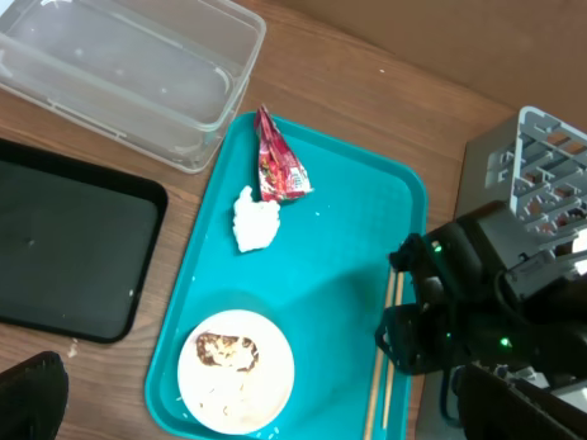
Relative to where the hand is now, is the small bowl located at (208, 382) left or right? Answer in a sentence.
Measured against the claw, the small bowl located at (208, 382) lies left.
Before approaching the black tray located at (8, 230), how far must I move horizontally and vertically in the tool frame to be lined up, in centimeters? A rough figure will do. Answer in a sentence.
The sideways and vertical offset from the gripper's axis to the black tray located at (8, 230) is 28 cm left and 12 cm down.
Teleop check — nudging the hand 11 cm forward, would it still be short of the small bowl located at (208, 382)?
Yes
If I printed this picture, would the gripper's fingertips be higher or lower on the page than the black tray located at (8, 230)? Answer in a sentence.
In the picture, the gripper's fingertips appear lower than the black tray located at (8, 230).
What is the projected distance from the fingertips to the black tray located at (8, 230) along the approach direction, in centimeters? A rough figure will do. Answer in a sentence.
Measured along the approach axis, the fingertips are short of the black tray located at (8, 230) by 33 cm.
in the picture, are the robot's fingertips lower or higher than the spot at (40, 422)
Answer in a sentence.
The robot's fingertips are higher in the picture.
